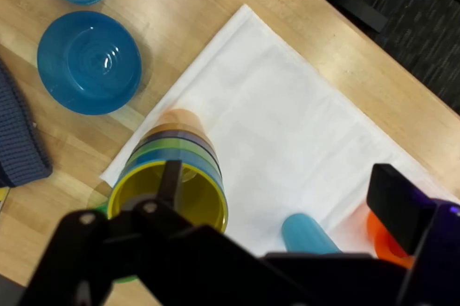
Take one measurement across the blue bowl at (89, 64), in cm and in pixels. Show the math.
True size ≈ 12.4 cm
Edges: (89, 11), (89, 114)
Size in the image = 114 − 11 = 103 px
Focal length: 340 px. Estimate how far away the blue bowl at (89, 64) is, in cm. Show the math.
Distance = focal length × true size / size in the image = 340 × 12.4 / 103 = 40.9 cm
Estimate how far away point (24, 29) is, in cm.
43.7
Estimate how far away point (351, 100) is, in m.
0.477
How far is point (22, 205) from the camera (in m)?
0.503
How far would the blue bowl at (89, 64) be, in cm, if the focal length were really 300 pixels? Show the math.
Distance = focal length × true size / size in the image = 300 × 12.4 / 103 = 36.1 cm
